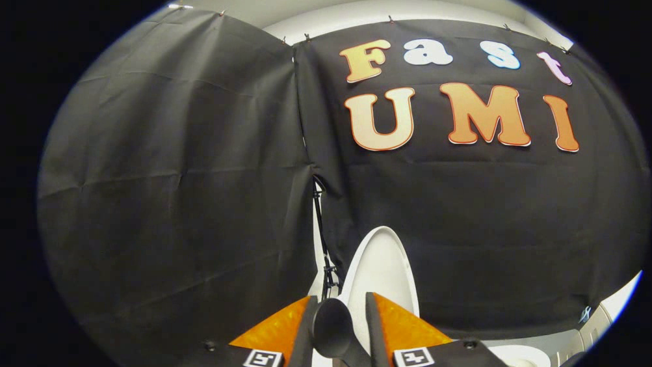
Query: Can you tell if the thin dark stand pole near <320, 229> is closer to the camera than the cloth wall near <182, 196>?
Result: No
Query: How far from the camera would you say the surface at <493, 196> is, in millimetres? Roughly is fine. Tell me briefly.
Result: It's 673 millimeters away.
Query: Next, the distance between the surface at <415, 234> and the cloth wall near <182, 196>. (Unit: millimetres) Roughly is fine. Tell me briefly.
Result: It comes to 935 millimeters.
Query: Work out how far the thin dark stand pole near <320, 229> is from the surface at <327, 271>. (Unit: millimetres) Roughly is fine. Tell me briefly.
Result: Around 305 millimeters, point to point.
